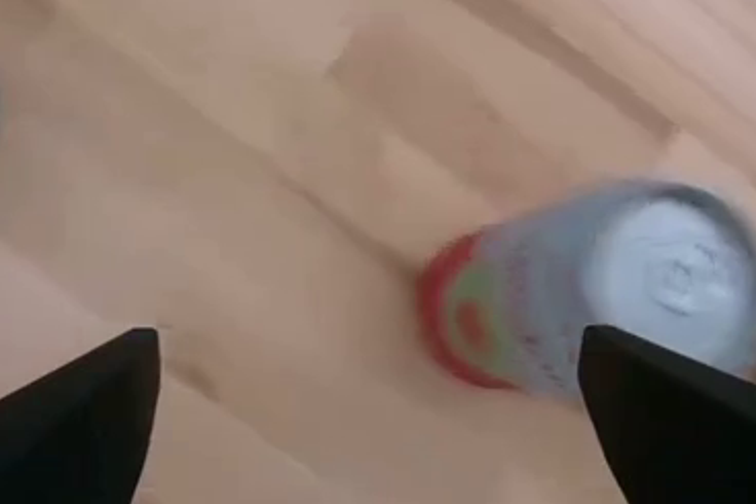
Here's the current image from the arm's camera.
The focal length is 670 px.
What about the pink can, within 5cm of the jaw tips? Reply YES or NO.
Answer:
NO
